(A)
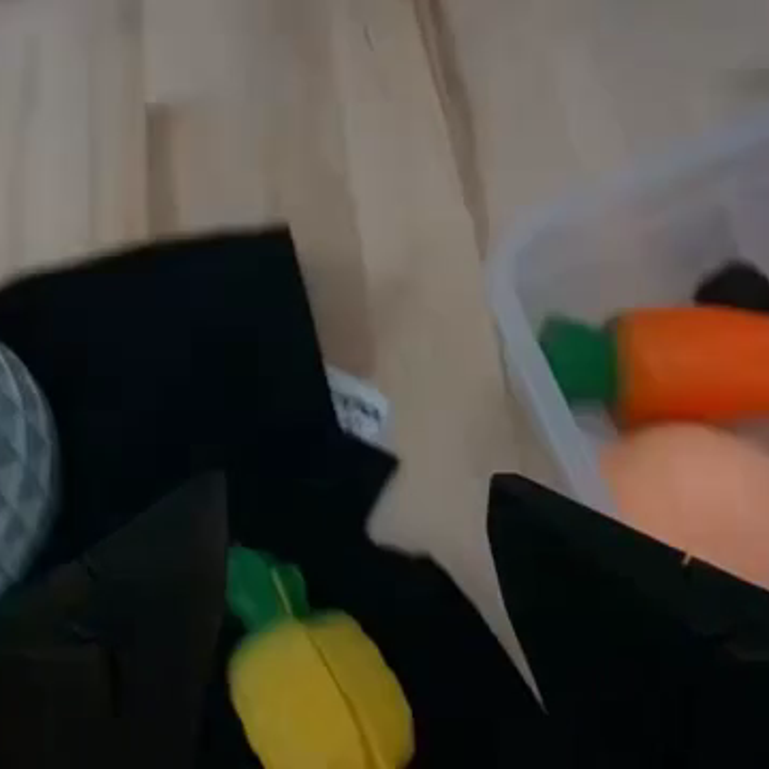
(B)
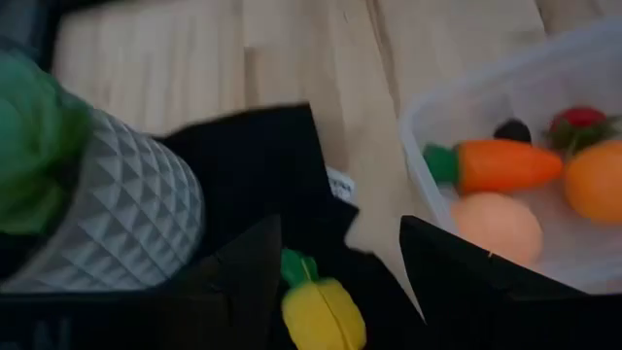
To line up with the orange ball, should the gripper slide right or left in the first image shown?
right
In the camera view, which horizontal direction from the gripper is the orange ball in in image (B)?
right
